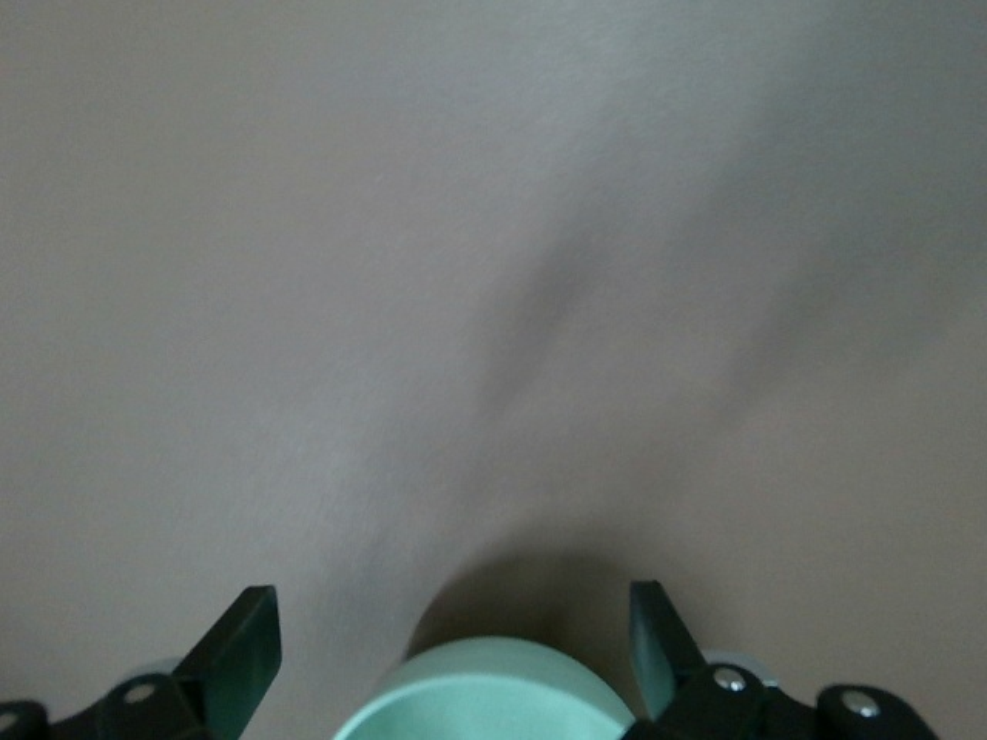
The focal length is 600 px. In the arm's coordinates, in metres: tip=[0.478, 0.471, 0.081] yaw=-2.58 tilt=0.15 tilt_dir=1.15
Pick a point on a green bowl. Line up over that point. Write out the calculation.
Green bowl: pixel (546, 689)
Going straight down, the gripper lands at: (493, 479)
Error right in the image ≈ 0.024 m
Error up in the image ≈ -0.053 m
Image right, in the arm's axes = (cos(yaw), sin(yaw)) = (cos(-2.58), sin(-2.58)) = (-0.846, -0.533)
Image up, in the arm's axes = (-sin(yaw), cos(yaw)) = (0.533, -0.846)
Move = error right · image right + error up · image up = 0.024 · (-0.846, -0.533) + (-0.053) · (0.533, -0.846) = (-0.049, 0.032) m
New position = tip + move = (0.478, 0.471) + (-0.049, 0.032) = (0.429, 0.503) m
Distance to move = √((-0.049)² + 0.032²) = 0.059 m
Lined up before moving (within 0.02 m)? 0.059 ≥ 0.02, so no
